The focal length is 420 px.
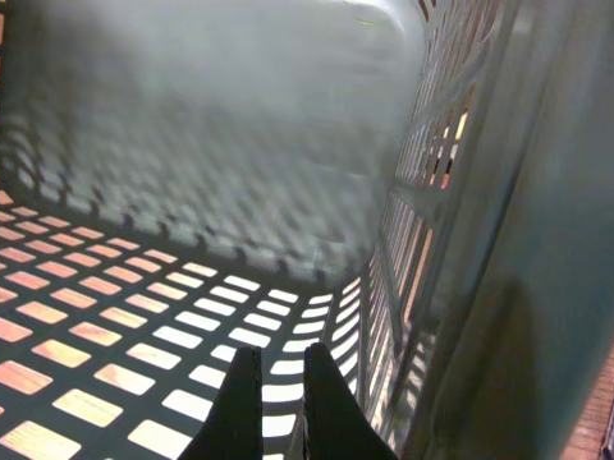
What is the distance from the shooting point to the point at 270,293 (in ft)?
1.03

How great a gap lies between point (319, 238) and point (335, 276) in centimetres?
3.2

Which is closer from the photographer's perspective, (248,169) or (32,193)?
(248,169)

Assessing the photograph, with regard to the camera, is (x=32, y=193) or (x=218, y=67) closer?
(x=218, y=67)

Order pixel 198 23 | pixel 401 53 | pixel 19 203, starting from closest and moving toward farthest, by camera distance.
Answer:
pixel 401 53 < pixel 198 23 < pixel 19 203

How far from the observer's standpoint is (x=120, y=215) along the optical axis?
356 millimetres

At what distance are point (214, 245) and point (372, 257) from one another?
0.13 metres

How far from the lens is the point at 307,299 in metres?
0.32

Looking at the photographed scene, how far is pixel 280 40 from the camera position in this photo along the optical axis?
12.20 inches

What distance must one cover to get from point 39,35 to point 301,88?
0.24 m

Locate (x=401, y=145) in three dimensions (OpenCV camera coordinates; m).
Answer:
(0.066, -0.060, 0.297)

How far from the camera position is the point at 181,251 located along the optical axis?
343 mm

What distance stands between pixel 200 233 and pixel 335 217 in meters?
0.11

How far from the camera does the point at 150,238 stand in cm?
34.9

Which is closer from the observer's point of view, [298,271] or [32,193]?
[298,271]

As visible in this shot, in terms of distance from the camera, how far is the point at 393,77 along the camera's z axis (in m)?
0.29

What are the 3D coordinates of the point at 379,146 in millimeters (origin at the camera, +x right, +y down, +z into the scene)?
(52, -61, 302)

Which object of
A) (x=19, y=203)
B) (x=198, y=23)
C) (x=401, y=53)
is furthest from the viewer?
(x=19, y=203)

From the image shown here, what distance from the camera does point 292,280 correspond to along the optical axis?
328 mm

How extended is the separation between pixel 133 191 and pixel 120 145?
41 mm

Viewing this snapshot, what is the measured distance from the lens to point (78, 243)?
1.039 feet

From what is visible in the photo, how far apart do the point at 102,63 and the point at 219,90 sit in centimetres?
11.2

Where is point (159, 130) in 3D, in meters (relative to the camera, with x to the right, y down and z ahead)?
(-0.124, -0.083, 0.342)
